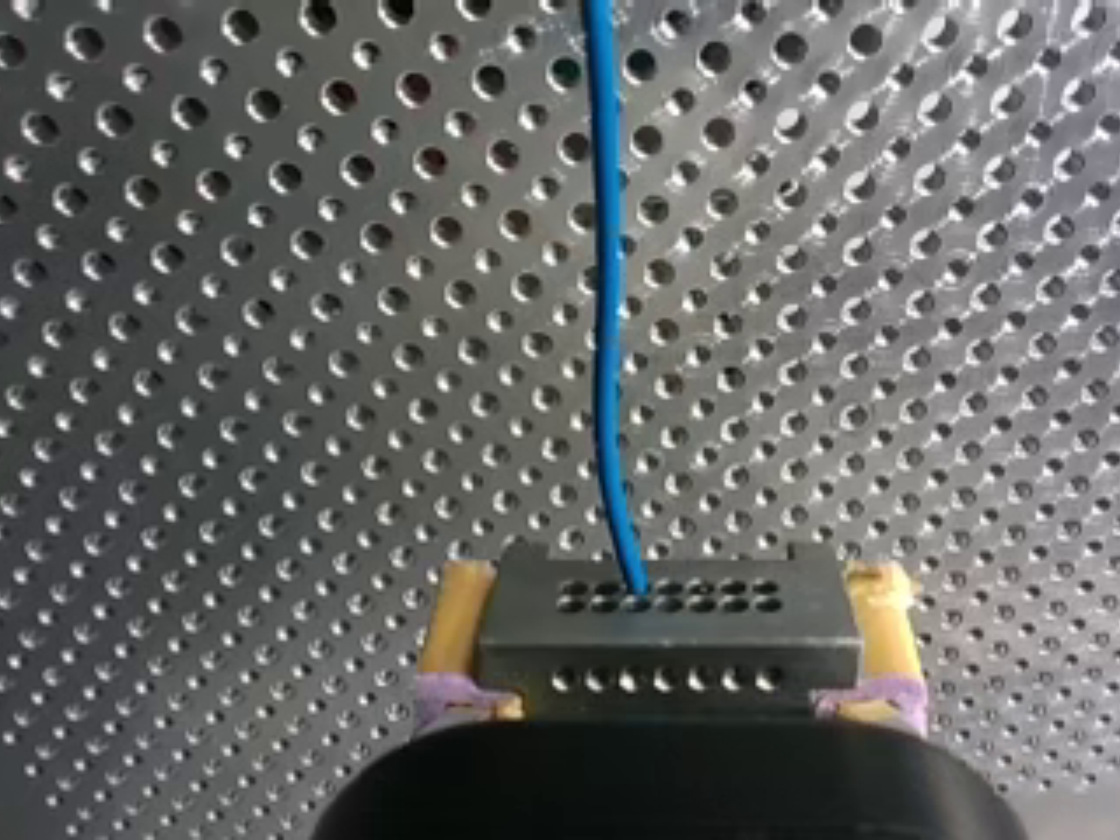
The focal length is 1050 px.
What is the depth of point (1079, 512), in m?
0.38
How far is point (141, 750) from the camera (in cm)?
42.3
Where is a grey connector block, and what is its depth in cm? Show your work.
Location: (666, 642)
Opposite edges: (477, 631), (855, 631)
Span in the image = 855 - 477 = 378 px
Physical span ≈ 4.1 cm
Distance from the camera = focal length × physical span / span in the image = 1050 × 4.1 / 378 = 11.4 cm
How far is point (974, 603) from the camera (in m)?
0.41
